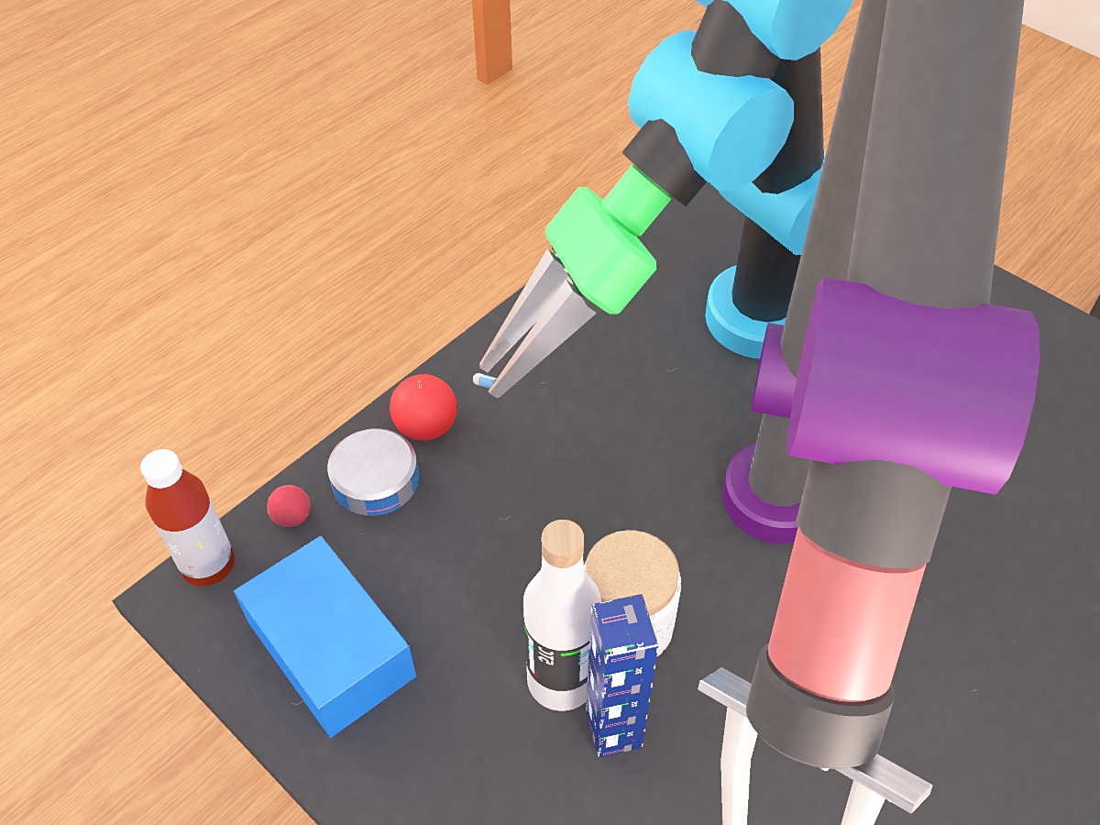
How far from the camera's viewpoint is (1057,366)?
117.5cm

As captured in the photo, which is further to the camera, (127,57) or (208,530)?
(127,57)

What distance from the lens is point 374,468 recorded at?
1.054 m

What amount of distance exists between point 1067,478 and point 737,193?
1.407 feet

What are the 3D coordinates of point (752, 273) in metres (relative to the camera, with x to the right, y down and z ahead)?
(0.206, -0.142, 1.127)

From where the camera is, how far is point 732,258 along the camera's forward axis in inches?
50.29

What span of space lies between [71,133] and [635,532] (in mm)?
2045

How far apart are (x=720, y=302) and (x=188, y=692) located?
39.82 inches

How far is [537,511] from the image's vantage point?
3.493ft

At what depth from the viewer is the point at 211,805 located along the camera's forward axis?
1.544m

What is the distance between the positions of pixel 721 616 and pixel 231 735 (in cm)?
91.5

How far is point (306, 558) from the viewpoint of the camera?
963mm

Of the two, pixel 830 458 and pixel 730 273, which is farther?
pixel 730 273

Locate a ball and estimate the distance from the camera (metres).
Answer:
(288,506), 1.027 metres

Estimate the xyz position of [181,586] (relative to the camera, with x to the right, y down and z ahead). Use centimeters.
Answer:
(-34.0, 16.0, 101.7)

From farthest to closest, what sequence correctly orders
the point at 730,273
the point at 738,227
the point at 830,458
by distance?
1. the point at 738,227
2. the point at 730,273
3. the point at 830,458

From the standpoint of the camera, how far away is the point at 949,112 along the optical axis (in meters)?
0.455

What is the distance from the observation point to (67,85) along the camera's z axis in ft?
8.453
